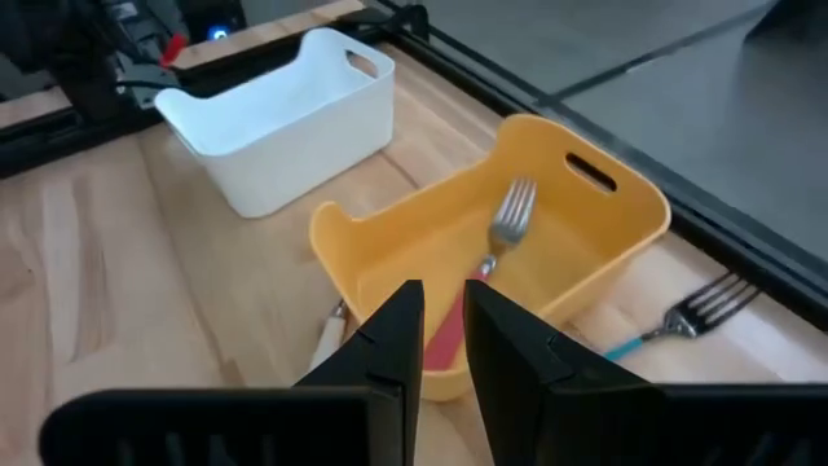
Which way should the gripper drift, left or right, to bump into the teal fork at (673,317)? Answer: right
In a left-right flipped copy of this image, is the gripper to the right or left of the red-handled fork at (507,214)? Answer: right
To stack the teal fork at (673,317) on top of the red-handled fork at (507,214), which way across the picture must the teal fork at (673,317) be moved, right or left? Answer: left
